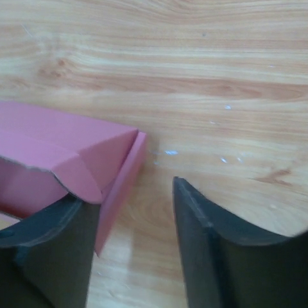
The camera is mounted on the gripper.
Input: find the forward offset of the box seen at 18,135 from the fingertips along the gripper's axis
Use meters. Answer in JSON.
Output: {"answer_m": 0.011}
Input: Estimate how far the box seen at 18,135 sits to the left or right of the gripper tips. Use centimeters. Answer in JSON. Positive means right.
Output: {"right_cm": -5.4}
